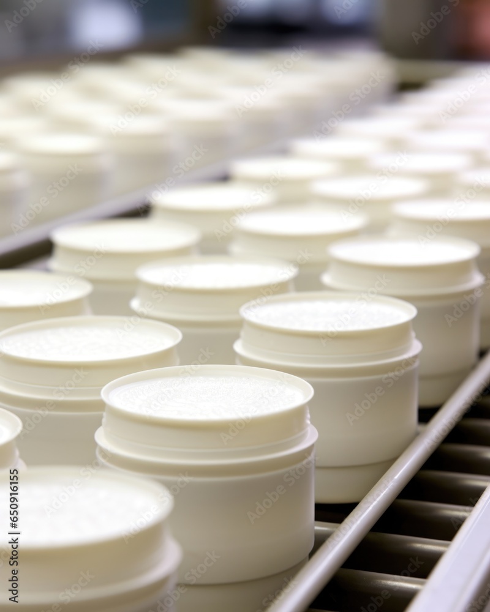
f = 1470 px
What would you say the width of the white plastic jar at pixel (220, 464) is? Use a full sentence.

The breadth of the white plastic jar at pixel (220, 464) is about 3.4 inches.

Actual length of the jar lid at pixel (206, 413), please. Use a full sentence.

Along its longest axis, the jar lid at pixel (206, 413) measures 2.9 inches.

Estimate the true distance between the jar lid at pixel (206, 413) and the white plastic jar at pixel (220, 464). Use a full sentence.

The real-world distance between the jar lid at pixel (206, 413) and the white plastic jar at pixel (220, 464) is approximately 1.2 inches.

